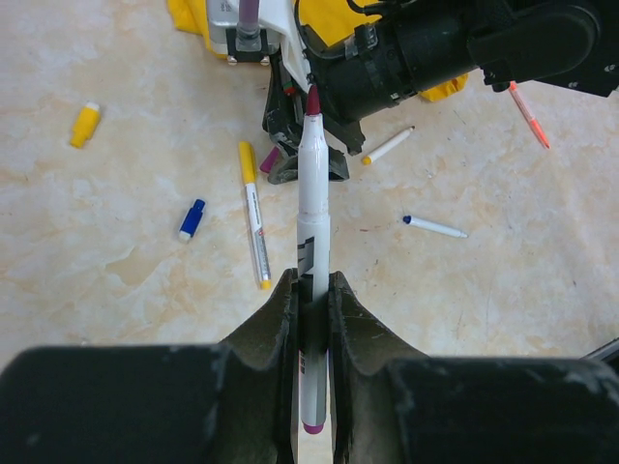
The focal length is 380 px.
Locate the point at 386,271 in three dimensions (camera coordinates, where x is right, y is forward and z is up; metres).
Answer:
(0.075, 0.394, -0.040)

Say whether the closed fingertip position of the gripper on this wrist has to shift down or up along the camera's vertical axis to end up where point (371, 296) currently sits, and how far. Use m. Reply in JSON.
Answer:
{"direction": "down", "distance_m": 0.045}

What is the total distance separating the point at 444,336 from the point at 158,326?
0.931ft

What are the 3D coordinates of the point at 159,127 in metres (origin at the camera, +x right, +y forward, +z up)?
(-0.143, 0.346, 0.097)

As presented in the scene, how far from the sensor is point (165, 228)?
0.329 metres

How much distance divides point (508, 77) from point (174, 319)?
296mm

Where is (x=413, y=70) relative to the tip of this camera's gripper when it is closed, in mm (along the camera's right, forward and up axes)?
(62, 89, 122)

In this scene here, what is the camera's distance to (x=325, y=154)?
99 mm

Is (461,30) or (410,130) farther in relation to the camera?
(410,130)

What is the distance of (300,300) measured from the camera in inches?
4.69

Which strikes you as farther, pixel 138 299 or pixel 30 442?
pixel 138 299

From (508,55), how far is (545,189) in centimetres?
36.5

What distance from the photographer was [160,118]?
34.8cm

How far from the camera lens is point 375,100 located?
0.259m

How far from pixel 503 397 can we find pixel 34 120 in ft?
1.283

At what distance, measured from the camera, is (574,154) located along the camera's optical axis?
0.539 metres

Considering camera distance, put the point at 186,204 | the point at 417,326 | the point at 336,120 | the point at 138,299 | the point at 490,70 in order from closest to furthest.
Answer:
1. the point at 490,70
2. the point at 336,120
3. the point at 138,299
4. the point at 186,204
5. the point at 417,326

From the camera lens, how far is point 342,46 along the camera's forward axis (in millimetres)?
252

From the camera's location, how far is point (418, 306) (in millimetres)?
398

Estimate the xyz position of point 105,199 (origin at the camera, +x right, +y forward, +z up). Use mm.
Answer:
(-177, 318, 28)

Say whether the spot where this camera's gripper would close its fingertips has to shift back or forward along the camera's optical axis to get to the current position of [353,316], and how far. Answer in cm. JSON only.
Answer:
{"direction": "back", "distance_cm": 5.2}

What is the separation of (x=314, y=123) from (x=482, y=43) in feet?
0.529

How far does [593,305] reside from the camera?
0.485 meters

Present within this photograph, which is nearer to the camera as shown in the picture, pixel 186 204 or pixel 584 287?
pixel 186 204

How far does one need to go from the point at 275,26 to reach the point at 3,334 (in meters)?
0.288

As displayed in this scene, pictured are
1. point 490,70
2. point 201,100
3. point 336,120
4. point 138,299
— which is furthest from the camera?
point 201,100

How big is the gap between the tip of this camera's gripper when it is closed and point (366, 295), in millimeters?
240
